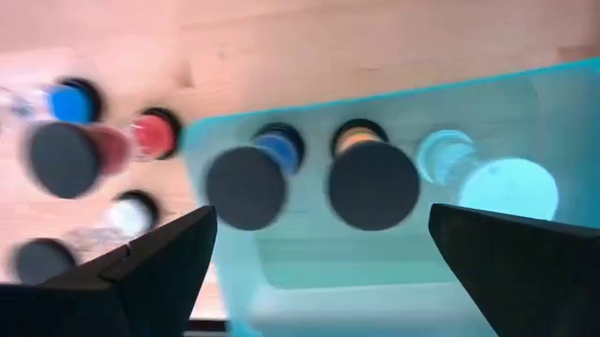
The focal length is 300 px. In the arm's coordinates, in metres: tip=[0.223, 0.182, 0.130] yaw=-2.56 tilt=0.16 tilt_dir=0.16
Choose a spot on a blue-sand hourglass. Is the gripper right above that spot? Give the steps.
Blue-sand hourglass: pixel (502, 183)
Going straight down, the gripper lands at: (333, 179)
Gap right in the picture: about 0.080 m
Gap up in the picture: about 0.000 m
Picture right, in the arm's axes = (cos(yaw), sin(yaw)) = (cos(-2.56), sin(-2.56)) = (-0.836, -0.549)
Picture up, in the arm's axes = (-sin(yaw), cos(yaw)) = (0.549, -0.836)
Move = gap right * picture right + gap up * picture up = 0.080 * (-0.836, -0.549) + 0.000 * (0.549, -0.836) = (-0.067, -0.044) m
New position = tip + move = (0.223, 0.182) + (-0.067, -0.044) = (0.156, 0.138) m
Length of the move = sqrt((-0.067)^2 + (-0.044)^2) = 0.080 m
Lined up (within 0.02 m)? 0.080 >= 0.02, so no
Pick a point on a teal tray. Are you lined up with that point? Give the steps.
Teal tray: pixel (320, 277)
Going straight down, the gripper lands at: (333, 179)
Gap right in the picture: about -0.012 m
Gap up in the picture: about -0.132 m
Picture right, in the arm's axes = (cos(yaw), sin(yaw)) = (cos(-2.56), sin(-2.56)) = (-0.836, -0.549)
Picture up, in the arm's axes = (-sin(yaw), cos(yaw)) = (0.549, -0.836)
Move = gap right * picture right + gap up * picture up = -0.012 * (-0.836, -0.549) + (-0.132) * (0.549, -0.836) = (-0.062, 0.117) m
New position = tip + move = (0.223, 0.182) + (-0.062, 0.117) = (0.161, 0.299) m
Length of the move = sqrt((-0.062)^2 + 0.117^2) = 0.132 m
Lined up (within 0.02 m)? 0.132 >= 0.02, so no
